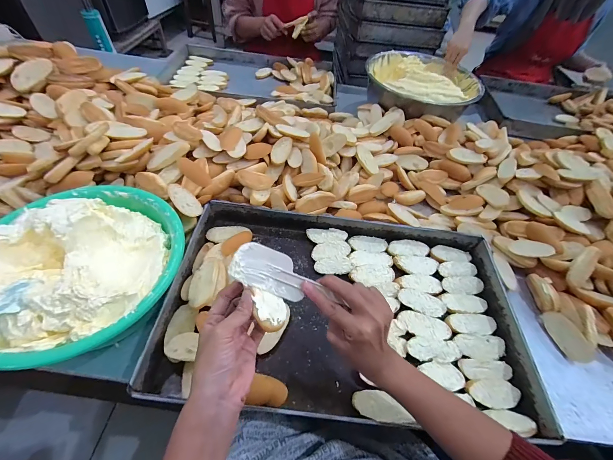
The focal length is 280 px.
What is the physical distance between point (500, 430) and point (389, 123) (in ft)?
2.305

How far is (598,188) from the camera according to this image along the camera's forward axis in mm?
621

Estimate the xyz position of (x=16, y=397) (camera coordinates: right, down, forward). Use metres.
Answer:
(-0.873, 0.505, 0.828)

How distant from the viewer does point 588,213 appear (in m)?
0.625

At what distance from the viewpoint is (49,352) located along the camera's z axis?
351 mm

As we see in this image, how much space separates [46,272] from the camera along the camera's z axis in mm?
421

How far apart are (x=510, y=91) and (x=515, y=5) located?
1.003 feet

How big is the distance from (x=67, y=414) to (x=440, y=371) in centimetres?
108.2

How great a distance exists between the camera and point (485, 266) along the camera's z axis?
1.867 ft

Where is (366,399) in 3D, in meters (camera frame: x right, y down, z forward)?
(0.092, 0.262, 0.425)

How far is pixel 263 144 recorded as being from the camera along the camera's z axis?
0.659 m

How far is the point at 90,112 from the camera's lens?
2.066 feet

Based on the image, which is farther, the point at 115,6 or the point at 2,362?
the point at 115,6

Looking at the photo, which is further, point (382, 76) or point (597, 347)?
point (382, 76)

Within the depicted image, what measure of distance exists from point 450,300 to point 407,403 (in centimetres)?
27.5

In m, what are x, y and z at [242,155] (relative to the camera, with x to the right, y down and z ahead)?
(-0.146, -0.168, 0.626)

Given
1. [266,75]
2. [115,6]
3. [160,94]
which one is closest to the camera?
[160,94]

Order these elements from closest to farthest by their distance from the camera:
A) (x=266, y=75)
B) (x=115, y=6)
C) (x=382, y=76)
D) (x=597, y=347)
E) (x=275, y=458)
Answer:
(x=275, y=458) → (x=597, y=347) → (x=382, y=76) → (x=266, y=75) → (x=115, y=6)

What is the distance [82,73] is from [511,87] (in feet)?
4.848

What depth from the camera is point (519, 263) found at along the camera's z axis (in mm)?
601

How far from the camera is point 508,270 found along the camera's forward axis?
0.598m

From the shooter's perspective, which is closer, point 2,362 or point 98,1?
point 2,362

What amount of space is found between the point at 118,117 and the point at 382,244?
0.709 metres
